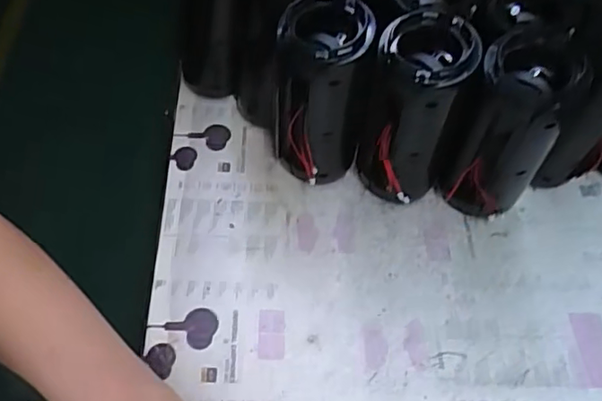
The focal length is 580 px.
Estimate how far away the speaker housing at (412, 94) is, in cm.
41.8
